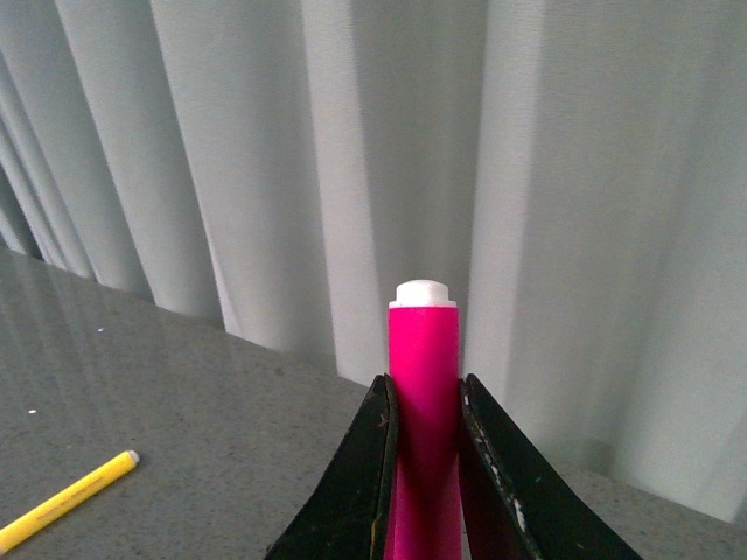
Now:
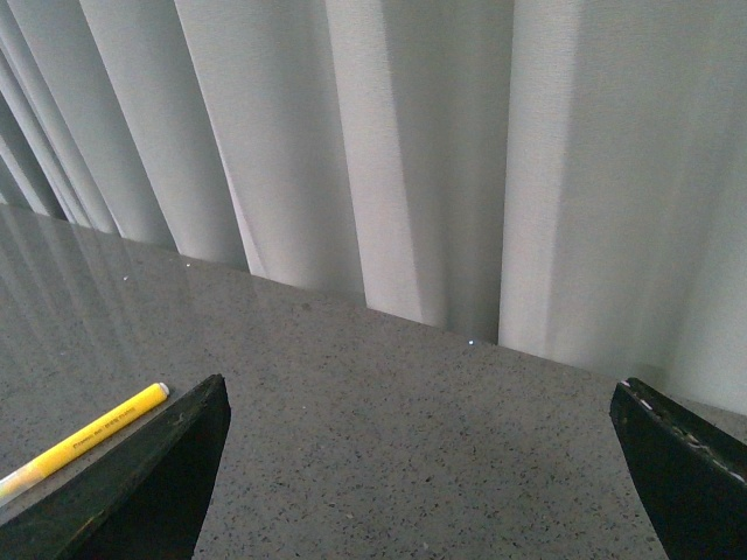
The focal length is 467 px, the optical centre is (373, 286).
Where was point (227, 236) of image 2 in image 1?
[205, 293]
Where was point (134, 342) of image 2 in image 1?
[106, 401]
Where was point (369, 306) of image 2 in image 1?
[339, 373]
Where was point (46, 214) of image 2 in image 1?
[22, 252]
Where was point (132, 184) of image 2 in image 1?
[114, 236]
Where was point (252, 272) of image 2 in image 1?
[228, 330]
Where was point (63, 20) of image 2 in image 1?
[59, 84]
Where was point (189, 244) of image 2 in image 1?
[167, 297]
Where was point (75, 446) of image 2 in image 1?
[39, 517]
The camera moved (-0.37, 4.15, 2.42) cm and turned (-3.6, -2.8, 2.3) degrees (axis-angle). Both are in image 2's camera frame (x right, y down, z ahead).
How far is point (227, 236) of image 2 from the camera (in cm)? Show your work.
Same point in image 1: (205, 293)
Lens distortion: small
Without the rotation = (205, 293) rotated by (3.6, 2.8, -2.3) degrees = (230, 270)
Disparity in y = 270 − 236 = 34 px
Pixels from centre = 270 − 286 = -16 px
Depth = (focal length × move down − pixels from centre × move ahead) ÷ disparity = (467 × 4.15 − (-16) × 2.42) ÷ 34 = (1938.05 − (-38.72)) ÷ 34 = 1976.77 ÷ 34 = 58.1 cm
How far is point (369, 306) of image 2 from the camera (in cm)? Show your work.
Same point in image 1: (339, 373)
Lens distortion: small
Without the rotation = (339, 373) rotated by (3.6, 2.8, -2.3) degrees = (365, 344)
Disparity in y = 344 − 306 = 38 px
Pixels from centre = 344 − 286 = 58 px
Depth = (focal length × move down − pixels from centre × move ahead) ÷ disparity = (467 × 4.15 − 58 × 2.42) ÷ 38 = (1938.05 − 140.36) ÷ 38 = 1797.69 ÷ 38 = 47.3 cm
